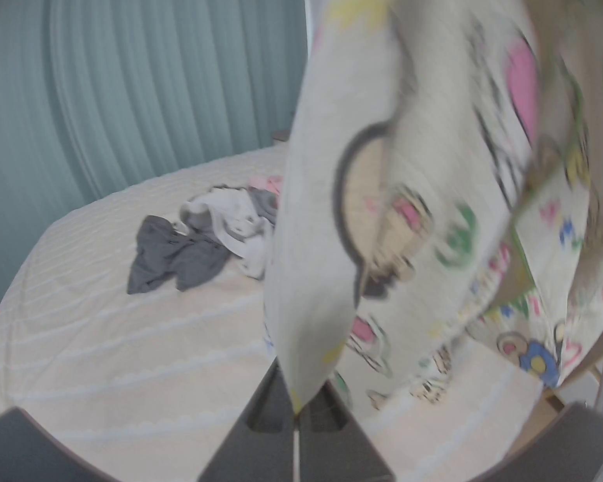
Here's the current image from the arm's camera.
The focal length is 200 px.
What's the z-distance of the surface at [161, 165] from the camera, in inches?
44.0

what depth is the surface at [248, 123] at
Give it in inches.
51.2

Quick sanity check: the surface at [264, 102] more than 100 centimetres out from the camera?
yes

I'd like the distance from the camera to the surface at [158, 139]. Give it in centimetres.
102.4

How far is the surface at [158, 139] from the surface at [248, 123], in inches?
24.5

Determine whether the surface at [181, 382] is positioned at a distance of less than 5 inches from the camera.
no

